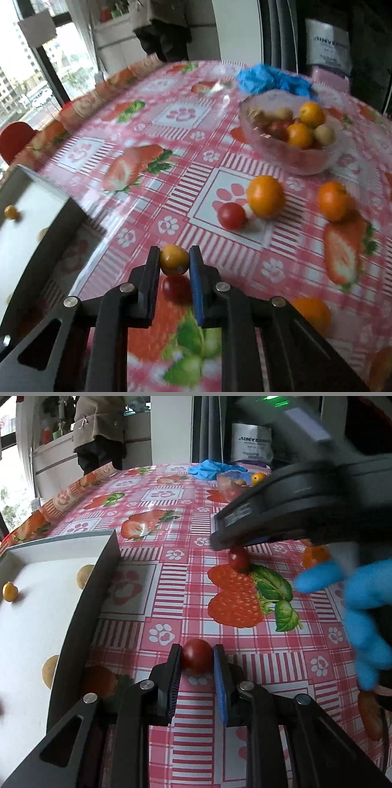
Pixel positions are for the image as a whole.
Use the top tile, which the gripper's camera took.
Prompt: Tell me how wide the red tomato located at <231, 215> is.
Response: 2.3 cm, roughly.

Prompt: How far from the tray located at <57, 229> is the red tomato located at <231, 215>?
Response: About 16.5 cm, straight-line.

